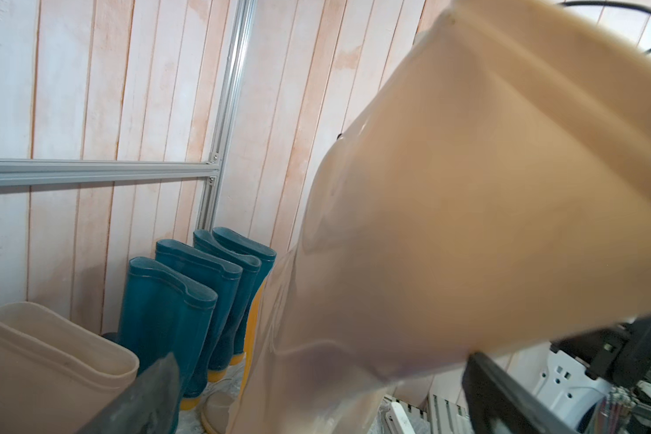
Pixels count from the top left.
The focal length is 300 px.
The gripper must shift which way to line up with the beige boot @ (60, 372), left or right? left
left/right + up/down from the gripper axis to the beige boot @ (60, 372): left by 24.4 cm, down by 17.1 cm
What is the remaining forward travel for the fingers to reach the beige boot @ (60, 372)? 11.5 cm
